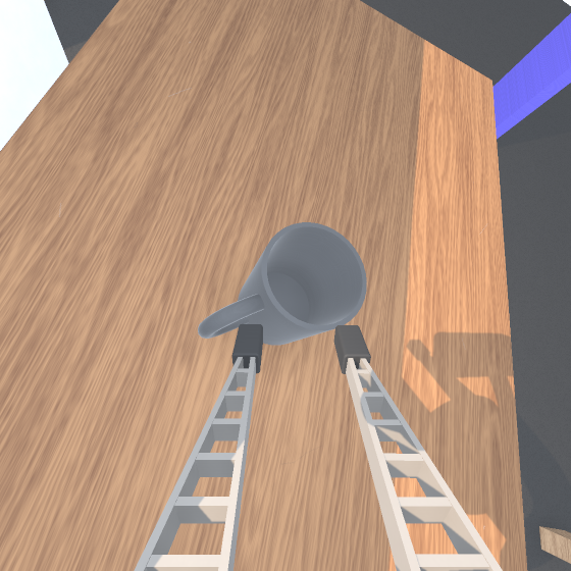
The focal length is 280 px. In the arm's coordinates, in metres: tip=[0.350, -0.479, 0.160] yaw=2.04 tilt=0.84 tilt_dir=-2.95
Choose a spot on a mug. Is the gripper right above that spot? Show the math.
Mug: at (302, 286)
Spot straight below the gripper: (246, 352)
Gap right in the picture: about 0.046 m
Gap up in the picture: about 0.058 m
Picture right, in the arm's axes = (cos(yaw), sin(yaw)) = (cos(2.04), sin(2.04)) = (-0.452, 0.892)
Picture up, in the arm's axes = (-sin(yaw), cos(yaw)) = (-0.892, -0.452)
Move = gap right * picture right + gap up * picture up = 0.046 * (-0.452, 0.892) + 0.058 * (-0.892, -0.452) = (-0.073, 0.015) m
New position = tip + move = (0.350, -0.479) + (-0.073, 0.015) = (0.277, -0.464) m
Distance to move = sqrt((-0.073)^2 + 0.015^2) = 0.075 m
Lined up (within 0.02 m)? 0.075 >= 0.02, so no
